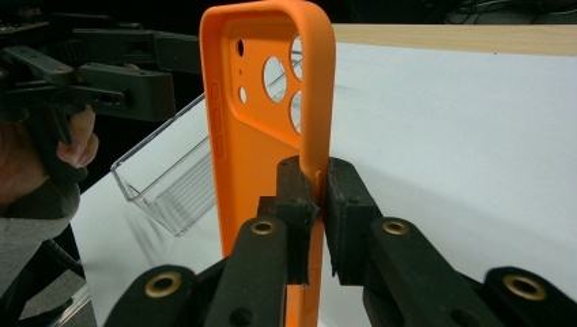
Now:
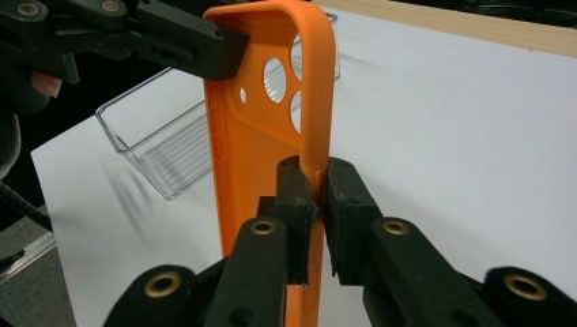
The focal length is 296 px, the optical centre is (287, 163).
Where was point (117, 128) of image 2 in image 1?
[130, 179]
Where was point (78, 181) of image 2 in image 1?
[104, 229]
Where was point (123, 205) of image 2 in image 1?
[141, 245]
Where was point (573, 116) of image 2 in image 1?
[533, 110]
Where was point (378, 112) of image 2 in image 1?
[356, 132]
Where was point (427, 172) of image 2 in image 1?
[401, 182]
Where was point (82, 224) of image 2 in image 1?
[108, 266]
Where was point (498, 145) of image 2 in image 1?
[465, 147]
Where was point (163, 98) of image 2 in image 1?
[171, 145]
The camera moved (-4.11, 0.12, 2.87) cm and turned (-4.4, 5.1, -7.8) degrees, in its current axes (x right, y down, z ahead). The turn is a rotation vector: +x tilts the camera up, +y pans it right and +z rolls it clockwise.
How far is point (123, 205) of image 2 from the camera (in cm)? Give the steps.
In image 1: (141, 245)
Lens distortion: small
Corrected for the turn = (141, 245) rotated by (4.4, -5.1, 7.8) degrees = (101, 202)
Disparity in x = 101 - 123 = -22 px
Pixels from centre = 101 - 287 = -186 px
Depth = (focal length * move right - pixels from centre * move ahead) / disparity = (296 * (-4.11) - (-186) * 2.87) / (-22) = (-1216.56 - (-533.82)) / (-22) = -682.74 / (-22) = 31.0 cm
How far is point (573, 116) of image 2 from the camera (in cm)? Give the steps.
In image 1: (533, 110)
Lens distortion: small
Corrected for the turn = (533, 110) rotated by (4.4, -5.1, 7.8) degrees = (500, 121)
Disparity in x = 500 - 573 = -73 px
Pixels from centre = 500 - 287 = 213 px
Depth = (focal length * move right - pixels from centre * move ahead) / disparity = (296 * (-4.11) - 213 * 2.87) / (-73) = (-1216.56 - 611.31) / (-73) = -1827.87 / (-73) = 25.0 cm
